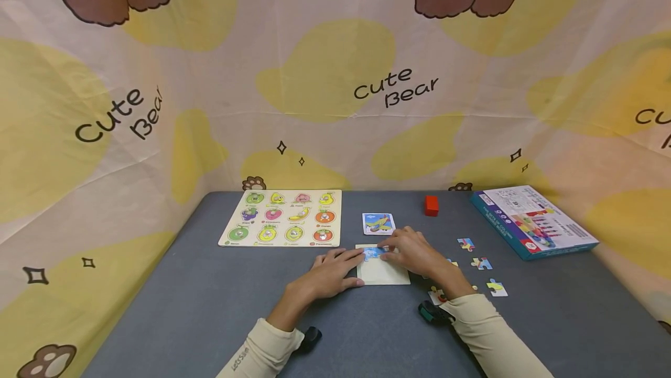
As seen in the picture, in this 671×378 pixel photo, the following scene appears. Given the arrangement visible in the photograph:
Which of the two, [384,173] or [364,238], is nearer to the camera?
[364,238]

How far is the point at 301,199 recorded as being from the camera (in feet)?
2.436

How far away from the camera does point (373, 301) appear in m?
0.496

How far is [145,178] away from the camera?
49.5 centimetres

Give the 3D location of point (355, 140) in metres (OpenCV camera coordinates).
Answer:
(0.043, -0.141, 0.650)

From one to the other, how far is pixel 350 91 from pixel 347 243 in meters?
0.397

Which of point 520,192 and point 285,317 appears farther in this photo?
point 520,192

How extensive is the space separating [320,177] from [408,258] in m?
0.371

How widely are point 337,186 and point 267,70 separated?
383mm

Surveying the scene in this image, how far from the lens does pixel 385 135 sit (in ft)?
2.097

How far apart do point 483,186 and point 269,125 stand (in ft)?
2.136

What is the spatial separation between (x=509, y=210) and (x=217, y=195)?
2.717 ft

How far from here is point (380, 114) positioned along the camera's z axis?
0.599 m

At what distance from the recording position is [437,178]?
0.748 metres

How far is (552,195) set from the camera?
28.26 inches

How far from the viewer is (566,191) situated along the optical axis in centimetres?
70.1

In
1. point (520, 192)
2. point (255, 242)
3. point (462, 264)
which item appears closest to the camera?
point (462, 264)

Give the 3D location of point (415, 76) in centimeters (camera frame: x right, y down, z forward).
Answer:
(16.6, -27.0, 54.0)

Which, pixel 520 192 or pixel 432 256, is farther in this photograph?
pixel 520 192

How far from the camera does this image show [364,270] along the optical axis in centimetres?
55.3

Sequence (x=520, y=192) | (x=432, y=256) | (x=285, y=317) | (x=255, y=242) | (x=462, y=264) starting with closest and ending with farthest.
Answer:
(x=285, y=317), (x=432, y=256), (x=462, y=264), (x=255, y=242), (x=520, y=192)

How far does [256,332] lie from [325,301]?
0.151 meters

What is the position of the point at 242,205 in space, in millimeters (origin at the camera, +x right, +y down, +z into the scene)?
(-284, 55, 727)
